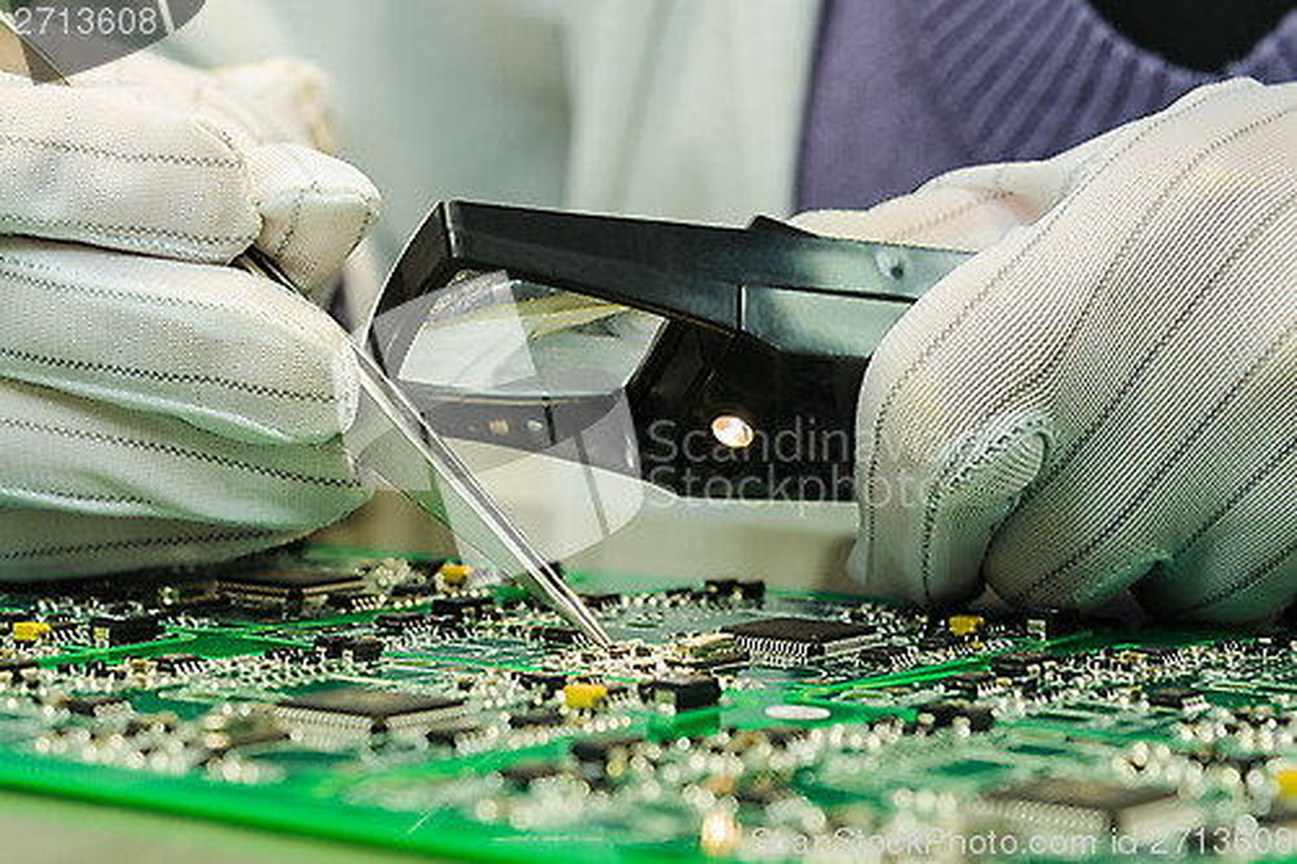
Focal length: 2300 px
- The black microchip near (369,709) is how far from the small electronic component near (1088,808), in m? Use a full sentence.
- distance from the small electronic component near (1088,808) to the black microchip near (369,709) is roughly 0.078 metres
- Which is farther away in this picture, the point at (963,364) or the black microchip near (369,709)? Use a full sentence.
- When the point at (963,364) and the black microchip near (369,709) are compared by camera distance, the farther is the point at (963,364).
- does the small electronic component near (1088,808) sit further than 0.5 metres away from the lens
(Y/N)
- N
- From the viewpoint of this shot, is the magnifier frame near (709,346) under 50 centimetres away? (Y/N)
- Y
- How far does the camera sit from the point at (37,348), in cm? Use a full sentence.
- Relative to the camera, the point at (37,348) sits at a depth of 32.8 centimetres.
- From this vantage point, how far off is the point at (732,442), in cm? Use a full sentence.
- The point at (732,442) appears at a camera distance of 35.6 centimetres.
